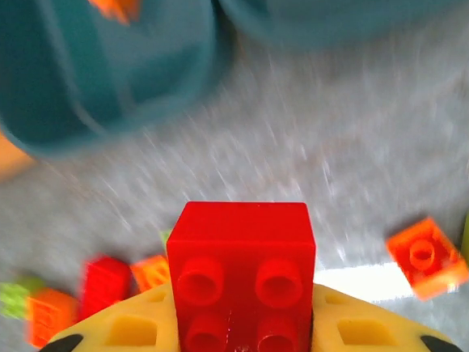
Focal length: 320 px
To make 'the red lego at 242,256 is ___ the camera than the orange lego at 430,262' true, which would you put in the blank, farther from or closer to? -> closer to
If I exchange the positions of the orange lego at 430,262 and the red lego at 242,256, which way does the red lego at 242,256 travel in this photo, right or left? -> right
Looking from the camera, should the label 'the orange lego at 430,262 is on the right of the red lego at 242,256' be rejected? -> no
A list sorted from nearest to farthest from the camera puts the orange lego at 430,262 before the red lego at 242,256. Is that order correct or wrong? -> wrong
